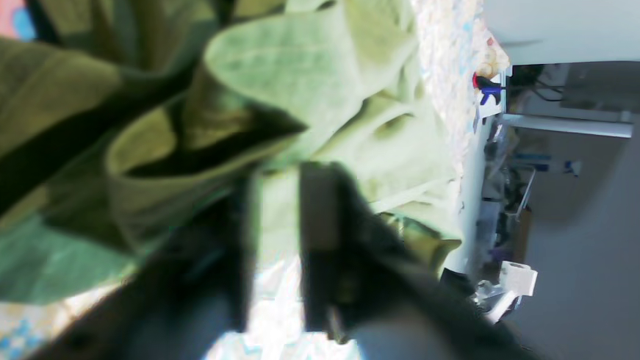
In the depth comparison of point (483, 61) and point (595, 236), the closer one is point (483, 61).
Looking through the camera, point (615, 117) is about 4.8 ft away.
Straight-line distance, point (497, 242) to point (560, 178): 2.3 ft.
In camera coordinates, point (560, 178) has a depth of 6.7 ft.
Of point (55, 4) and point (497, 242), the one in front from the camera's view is point (55, 4).
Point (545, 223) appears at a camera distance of 6.7 ft.
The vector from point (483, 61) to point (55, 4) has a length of 2.9 ft.
